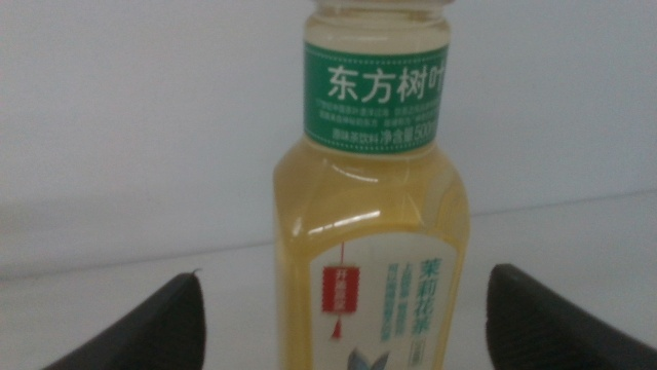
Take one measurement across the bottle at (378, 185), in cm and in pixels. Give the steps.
Real size ≈ 14.6 cm
Opposite edges: (274, 185), (462, 185)
Size in pixels = 462 - 274 = 188 px
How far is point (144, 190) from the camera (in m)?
0.297
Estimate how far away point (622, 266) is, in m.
0.330
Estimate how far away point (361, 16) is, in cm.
28.6
